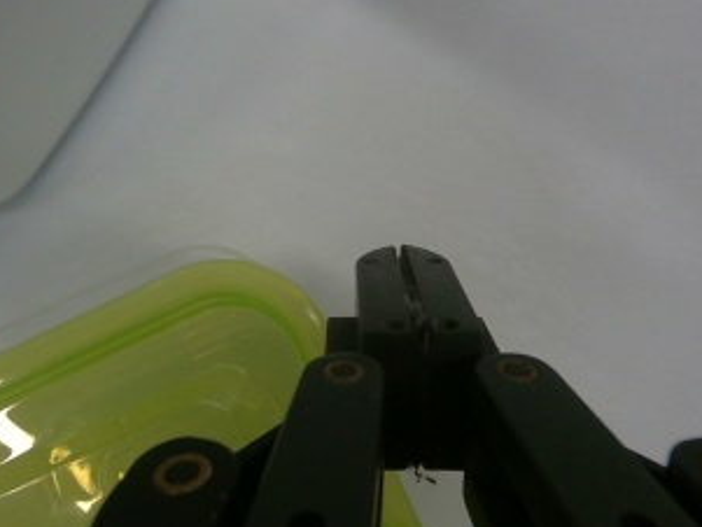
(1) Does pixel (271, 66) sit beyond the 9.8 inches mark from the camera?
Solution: no
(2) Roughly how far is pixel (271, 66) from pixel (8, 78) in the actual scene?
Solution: roughly 2.7 inches
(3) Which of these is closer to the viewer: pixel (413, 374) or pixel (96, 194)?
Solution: pixel (413, 374)
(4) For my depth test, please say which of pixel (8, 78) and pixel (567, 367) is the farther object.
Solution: pixel (567, 367)
